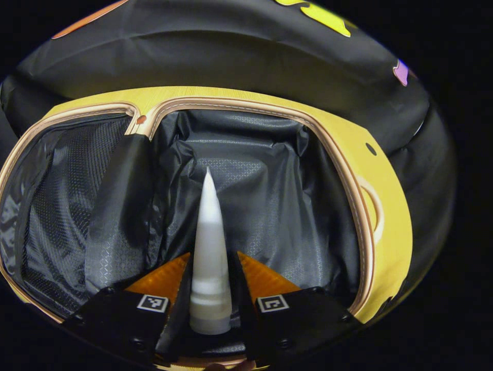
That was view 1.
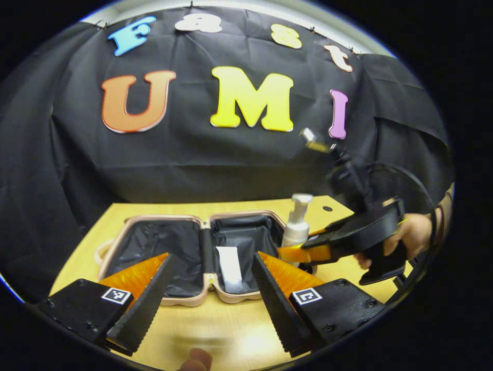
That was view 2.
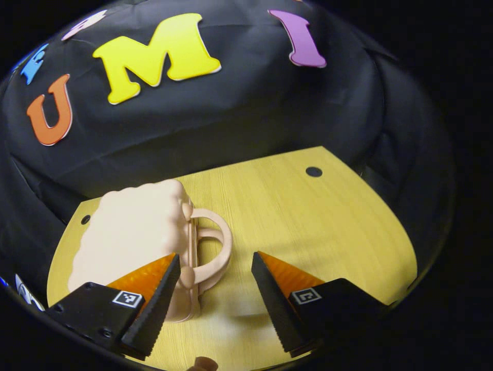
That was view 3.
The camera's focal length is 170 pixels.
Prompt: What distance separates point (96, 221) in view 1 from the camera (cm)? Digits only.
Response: 7.0

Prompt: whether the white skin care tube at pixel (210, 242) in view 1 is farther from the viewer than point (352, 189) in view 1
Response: no

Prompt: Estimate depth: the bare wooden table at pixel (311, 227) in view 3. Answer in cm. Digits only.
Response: 33.6

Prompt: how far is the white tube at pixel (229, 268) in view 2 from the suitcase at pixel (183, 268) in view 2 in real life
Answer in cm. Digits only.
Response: 10.5

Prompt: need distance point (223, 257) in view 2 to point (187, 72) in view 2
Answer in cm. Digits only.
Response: 67.2

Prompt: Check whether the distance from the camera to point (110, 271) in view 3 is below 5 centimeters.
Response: no

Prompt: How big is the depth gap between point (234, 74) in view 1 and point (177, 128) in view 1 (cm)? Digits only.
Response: 8.1

